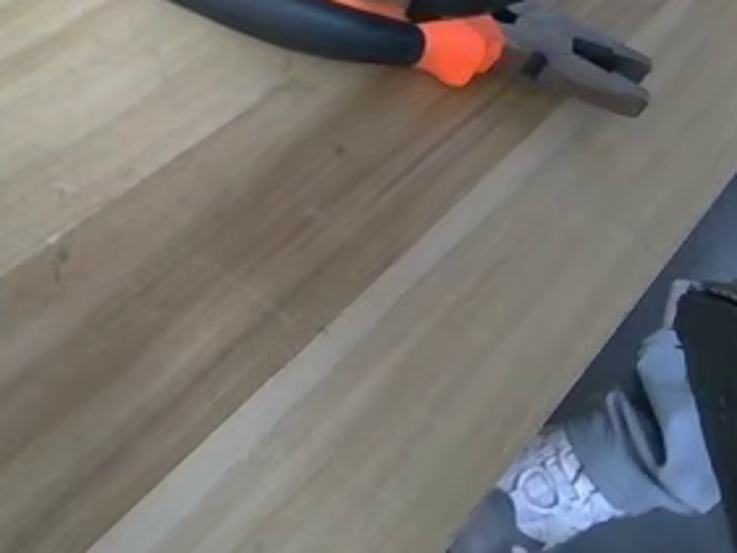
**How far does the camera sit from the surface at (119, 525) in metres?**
0.210 meters.

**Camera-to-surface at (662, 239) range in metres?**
0.312 meters.

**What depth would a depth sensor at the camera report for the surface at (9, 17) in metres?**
0.260 meters.

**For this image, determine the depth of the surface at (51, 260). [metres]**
0.231 meters.

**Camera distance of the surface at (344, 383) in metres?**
0.248 meters.

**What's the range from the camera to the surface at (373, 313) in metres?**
0.260 meters.

